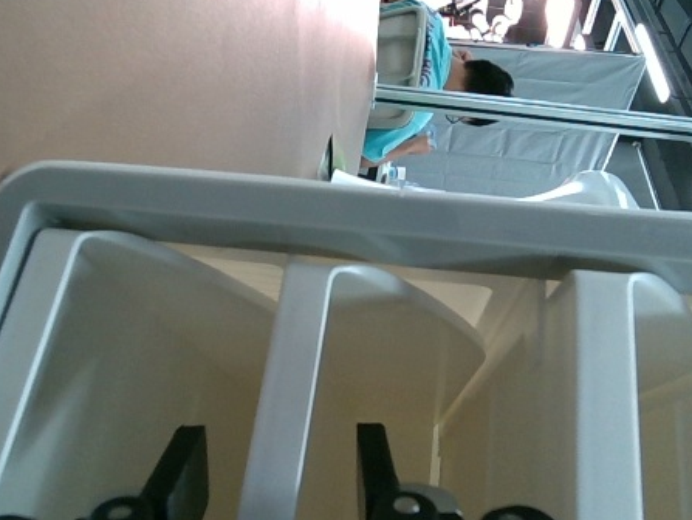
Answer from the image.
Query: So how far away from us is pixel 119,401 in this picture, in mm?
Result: 186
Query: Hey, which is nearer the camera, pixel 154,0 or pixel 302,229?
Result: pixel 302,229
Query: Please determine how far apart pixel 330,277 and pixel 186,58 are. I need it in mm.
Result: 170
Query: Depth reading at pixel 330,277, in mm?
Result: 151
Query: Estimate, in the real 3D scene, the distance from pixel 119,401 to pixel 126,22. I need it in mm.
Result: 133
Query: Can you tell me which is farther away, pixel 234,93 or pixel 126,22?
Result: pixel 234,93
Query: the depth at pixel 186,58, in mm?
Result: 271
